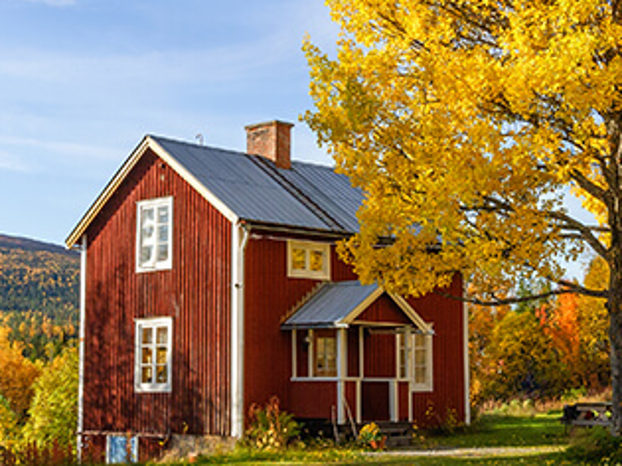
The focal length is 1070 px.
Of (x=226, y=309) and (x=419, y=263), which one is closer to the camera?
(x=419, y=263)

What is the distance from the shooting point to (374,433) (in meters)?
21.6

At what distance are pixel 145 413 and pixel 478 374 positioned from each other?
18.6 meters

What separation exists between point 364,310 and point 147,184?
6.39 metres

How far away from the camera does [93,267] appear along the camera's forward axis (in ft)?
87.3

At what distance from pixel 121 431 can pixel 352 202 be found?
7.87 meters

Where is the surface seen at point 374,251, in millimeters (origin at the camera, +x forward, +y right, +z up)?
(16028, 944, -281)

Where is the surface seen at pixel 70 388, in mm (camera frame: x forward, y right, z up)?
(48719, -10616, -6866)

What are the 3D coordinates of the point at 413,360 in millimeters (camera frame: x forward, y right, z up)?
(25350, 2431, -3023)

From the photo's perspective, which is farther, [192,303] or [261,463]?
[192,303]

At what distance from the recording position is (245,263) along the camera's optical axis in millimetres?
23181

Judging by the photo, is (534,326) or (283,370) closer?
(283,370)

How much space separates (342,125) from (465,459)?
5.89 meters

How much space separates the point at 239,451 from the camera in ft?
69.6

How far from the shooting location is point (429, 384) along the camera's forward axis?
83.9 ft

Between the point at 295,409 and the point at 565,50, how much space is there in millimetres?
12353

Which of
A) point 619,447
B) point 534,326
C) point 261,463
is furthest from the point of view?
point 534,326

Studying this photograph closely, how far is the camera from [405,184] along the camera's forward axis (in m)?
15.1

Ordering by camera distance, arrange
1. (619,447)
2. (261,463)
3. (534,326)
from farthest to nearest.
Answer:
1. (534,326)
2. (261,463)
3. (619,447)

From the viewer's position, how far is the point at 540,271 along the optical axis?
49.4 feet

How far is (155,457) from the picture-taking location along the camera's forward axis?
24359 mm

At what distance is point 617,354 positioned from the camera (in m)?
15.3

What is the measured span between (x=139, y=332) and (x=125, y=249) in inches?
81.1
